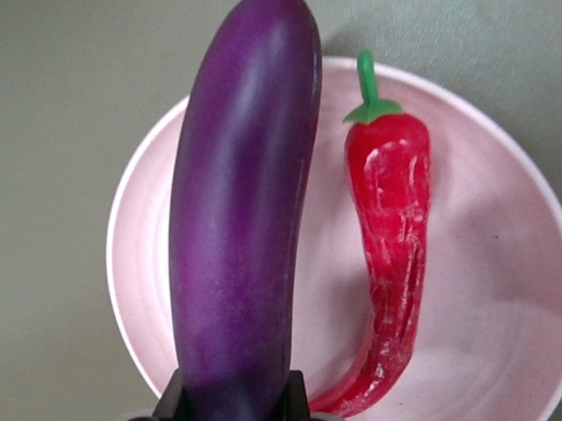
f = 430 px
Operator: How far does the camera sit from the pink plate located at (502, 349)? Round it. Don't use digits.
Robot: Seventeen centimetres.
Operator: How far does the camera sit from the eggplant located at (239, 250)? Round it. Don't use digits.
Robot: Eleven centimetres.
Operator: How far does the camera sit from the red chili pepper located at (390, 250)? Round it. Don't use digits.
Robot: Fifteen centimetres.
Operator: How far does the camera sit from point (323, 260)? Round it. Don't use digits.
Robot: Nineteen centimetres.
Operator: How far does the camera sit from point (197, 414)? Round it. Don't use digits.
Robot: Thirteen centimetres.
Operator: How far does the camera sit from point (532, 194)? Round it. Don't use digits.
Robot: Fourteen centimetres.
Operator: Estimate how far from the lens point (57, 144) is. Round it. Don't use digits.
Robot: Twenty-two centimetres.
